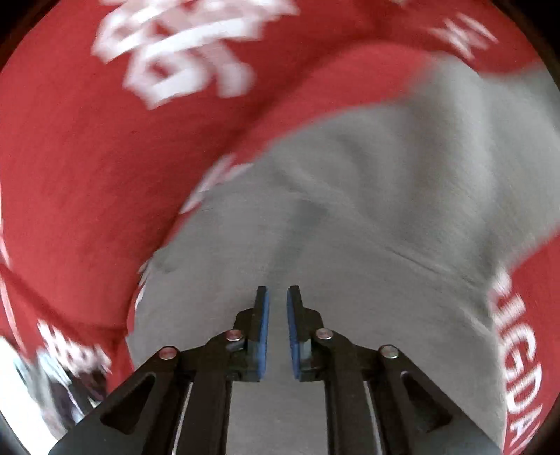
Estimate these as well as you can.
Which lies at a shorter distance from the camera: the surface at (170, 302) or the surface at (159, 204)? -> the surface at (170, 302)
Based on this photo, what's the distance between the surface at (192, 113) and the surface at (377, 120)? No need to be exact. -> ~0.17 meters
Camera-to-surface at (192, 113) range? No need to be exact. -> ~0.18 meters
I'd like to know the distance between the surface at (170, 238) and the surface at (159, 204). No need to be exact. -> ~0.05 meters
